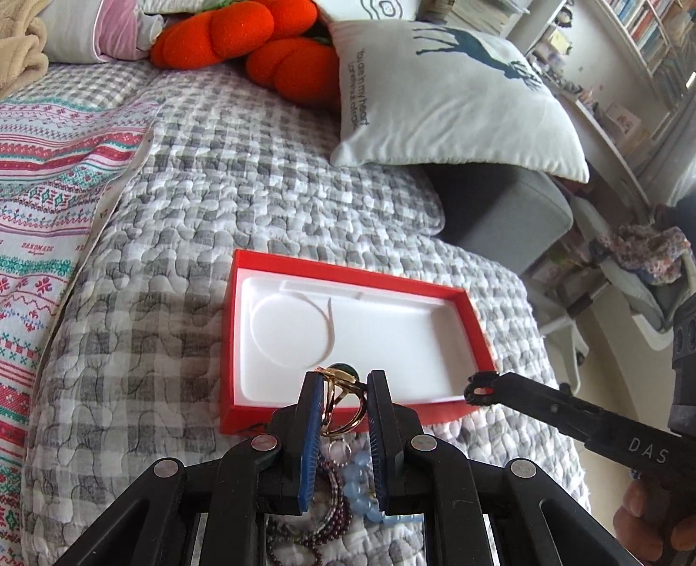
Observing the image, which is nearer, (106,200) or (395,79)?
(106,200)

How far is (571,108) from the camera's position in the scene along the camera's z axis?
25.74 inches

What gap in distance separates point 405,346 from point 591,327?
1.429m

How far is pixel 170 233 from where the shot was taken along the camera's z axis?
0.226 meters

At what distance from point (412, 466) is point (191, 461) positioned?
13.6cm

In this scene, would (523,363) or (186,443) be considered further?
(523,363)

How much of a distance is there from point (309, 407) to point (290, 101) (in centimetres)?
57.8

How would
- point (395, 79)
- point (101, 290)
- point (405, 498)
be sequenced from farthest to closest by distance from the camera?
point (395, 79) → point (101, 290) → point (405, 498)

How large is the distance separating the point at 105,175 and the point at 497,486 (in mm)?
394

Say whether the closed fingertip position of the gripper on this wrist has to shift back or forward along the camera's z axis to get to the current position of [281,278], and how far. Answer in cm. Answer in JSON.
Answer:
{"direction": "forward", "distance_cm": 6.5}

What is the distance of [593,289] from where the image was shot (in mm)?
908

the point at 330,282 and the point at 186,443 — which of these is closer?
the point at 186,443

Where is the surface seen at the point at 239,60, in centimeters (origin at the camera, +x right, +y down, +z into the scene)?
(-25.5, -53.6, 56.5)

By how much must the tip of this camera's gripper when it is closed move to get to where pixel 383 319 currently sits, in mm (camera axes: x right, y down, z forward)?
(24, -16, 91)

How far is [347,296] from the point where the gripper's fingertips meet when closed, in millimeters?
91

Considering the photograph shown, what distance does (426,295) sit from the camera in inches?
9.53

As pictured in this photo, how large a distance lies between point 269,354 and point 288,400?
0.028 m

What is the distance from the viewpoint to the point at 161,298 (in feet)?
0.633

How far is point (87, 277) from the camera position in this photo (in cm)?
18.1

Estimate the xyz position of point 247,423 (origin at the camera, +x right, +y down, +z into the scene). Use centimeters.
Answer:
(-5.0, 6.5, 14.4)

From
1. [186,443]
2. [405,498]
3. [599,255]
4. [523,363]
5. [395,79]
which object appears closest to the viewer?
[405,498]

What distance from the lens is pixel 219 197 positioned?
274mm

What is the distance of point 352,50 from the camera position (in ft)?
1.310

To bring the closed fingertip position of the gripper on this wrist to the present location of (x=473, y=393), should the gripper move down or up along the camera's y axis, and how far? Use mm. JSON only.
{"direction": "down", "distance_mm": 24}

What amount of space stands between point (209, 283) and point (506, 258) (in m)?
0.456

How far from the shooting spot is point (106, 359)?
0.153 m

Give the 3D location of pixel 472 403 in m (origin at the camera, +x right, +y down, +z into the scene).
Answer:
(0.073, 0.066, 0.173)
